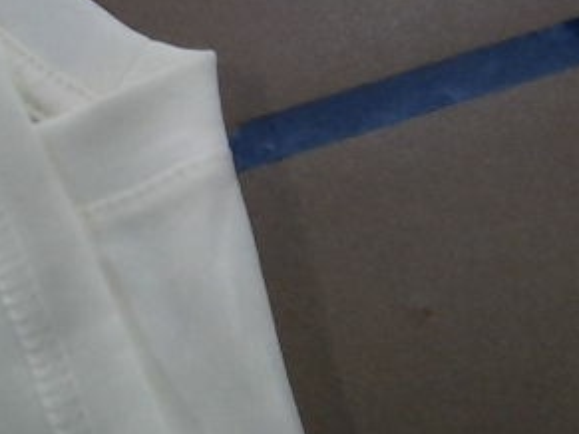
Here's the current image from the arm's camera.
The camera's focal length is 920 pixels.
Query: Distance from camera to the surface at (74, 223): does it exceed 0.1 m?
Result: yes
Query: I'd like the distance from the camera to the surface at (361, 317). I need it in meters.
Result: Roughly 0.169 m.
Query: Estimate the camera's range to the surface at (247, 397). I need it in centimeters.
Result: Roughly 16.4 cm from the viewpoint.
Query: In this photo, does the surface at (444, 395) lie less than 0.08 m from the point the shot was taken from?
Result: no
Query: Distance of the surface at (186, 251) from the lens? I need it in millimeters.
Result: It's 170 mm away.
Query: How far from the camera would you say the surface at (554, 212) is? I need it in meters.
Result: That's 0.174 m.
